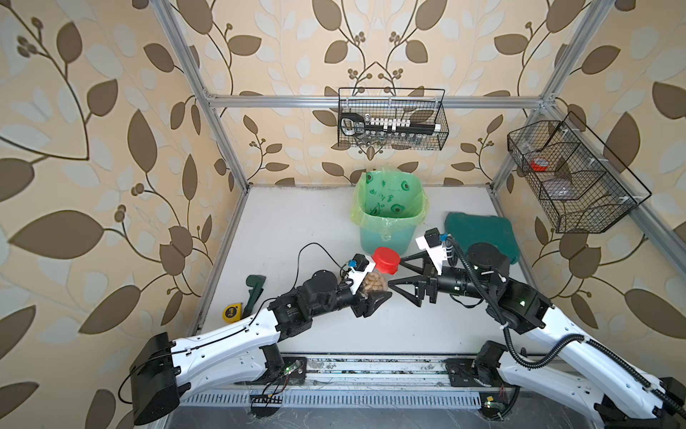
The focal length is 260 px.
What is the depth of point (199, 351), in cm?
45.2
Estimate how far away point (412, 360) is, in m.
0.779
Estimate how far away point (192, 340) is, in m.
0.460
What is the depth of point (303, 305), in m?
0.580
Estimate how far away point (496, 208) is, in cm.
115.9
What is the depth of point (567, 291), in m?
0.853
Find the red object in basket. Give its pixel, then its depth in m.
(537, 164), 0.817 m
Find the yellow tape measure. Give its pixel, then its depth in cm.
(232, 312), 84.2 cm
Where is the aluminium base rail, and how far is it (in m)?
(433, 371), 0.761 m
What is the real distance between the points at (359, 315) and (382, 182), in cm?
48.2
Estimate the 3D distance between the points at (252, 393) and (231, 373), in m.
0.237
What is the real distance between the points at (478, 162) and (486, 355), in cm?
79.7
